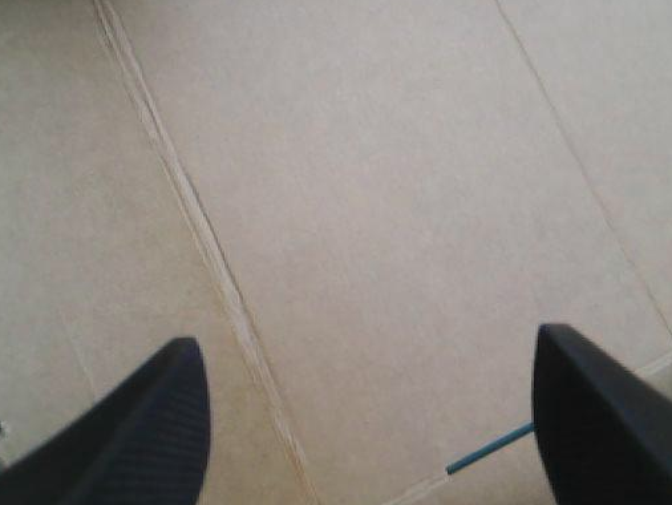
Looking at this photo, what's the depth of the surface at (505, 395) in m?
Approx. 0.295 m.

Quick one: depth of the surface at (207, 427) in m?
Approx. 0.119 m.

The surface at (207, 427) is how far from the surface at (640, 49) in m?
Approx. 0.295 m.

